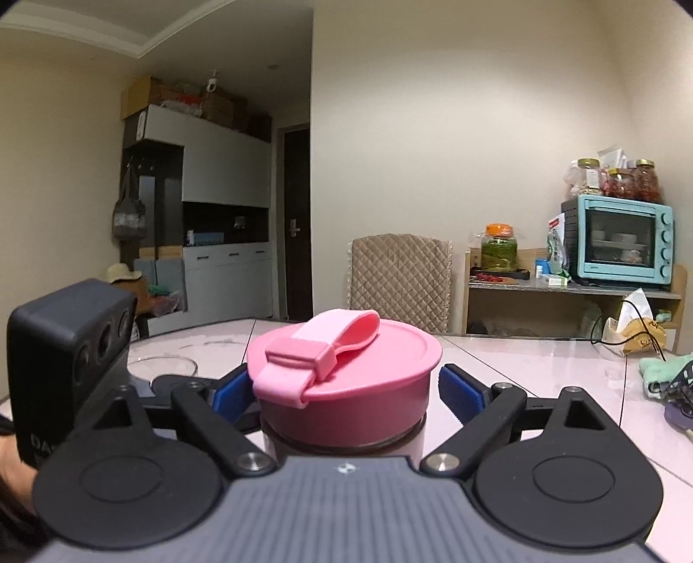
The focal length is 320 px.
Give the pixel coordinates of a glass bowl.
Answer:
[163,366]

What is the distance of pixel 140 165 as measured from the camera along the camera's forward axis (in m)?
1.973

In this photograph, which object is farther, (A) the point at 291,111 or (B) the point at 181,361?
(A) the point at 291,111

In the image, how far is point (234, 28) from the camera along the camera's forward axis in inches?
57.73

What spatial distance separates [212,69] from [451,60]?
6.024 feet

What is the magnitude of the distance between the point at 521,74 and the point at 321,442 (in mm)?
1600

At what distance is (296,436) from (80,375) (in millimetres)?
90

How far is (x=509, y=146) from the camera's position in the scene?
1141 mm

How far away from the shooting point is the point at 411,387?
114mm

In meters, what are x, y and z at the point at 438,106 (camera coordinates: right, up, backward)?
(0.393, 0.822, -1.226)

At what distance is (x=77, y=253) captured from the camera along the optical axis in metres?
1.586

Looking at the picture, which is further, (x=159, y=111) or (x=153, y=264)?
(x=153, y=264)

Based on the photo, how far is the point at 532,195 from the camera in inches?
44.58

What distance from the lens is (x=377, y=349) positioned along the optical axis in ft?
0.443

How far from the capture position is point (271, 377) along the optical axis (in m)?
0.108

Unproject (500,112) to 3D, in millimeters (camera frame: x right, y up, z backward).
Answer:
(650, 774, -1128)

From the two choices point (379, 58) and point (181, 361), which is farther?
point (379, 58)

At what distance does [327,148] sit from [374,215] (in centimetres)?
41.9
